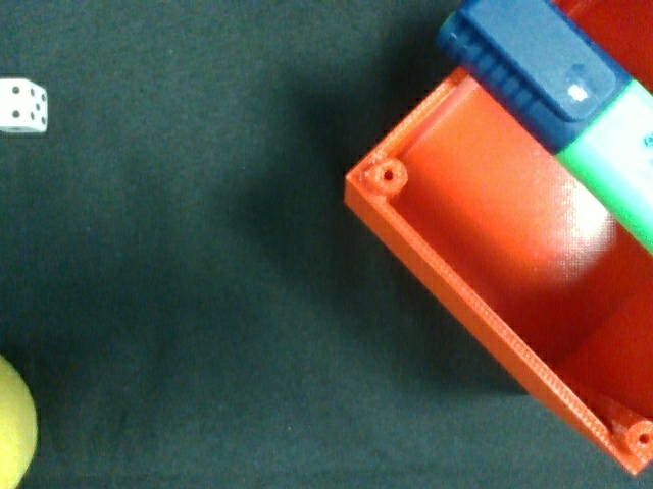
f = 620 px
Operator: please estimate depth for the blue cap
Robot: About 13.5 centimeters.
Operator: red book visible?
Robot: No.
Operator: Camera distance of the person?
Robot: This photo doesn't show any person.
